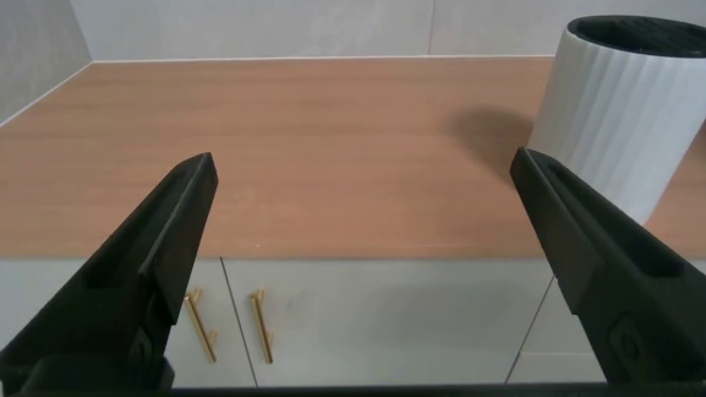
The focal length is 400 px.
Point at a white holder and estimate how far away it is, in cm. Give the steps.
Position in the image: (625, 102)
Endpoints: (556, 55), (695, 135)
Size in pixels = sqrt((695 - 556)**2 + (135 - 55)**2) = 160 px
Physical size ~ 13.7 cm
Depth = focal length * physical size / size in pixels = 400 * 13.7 / 160 = 34.2 cm
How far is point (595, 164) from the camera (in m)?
0.369
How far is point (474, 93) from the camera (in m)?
0.692
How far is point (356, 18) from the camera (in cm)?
80.6
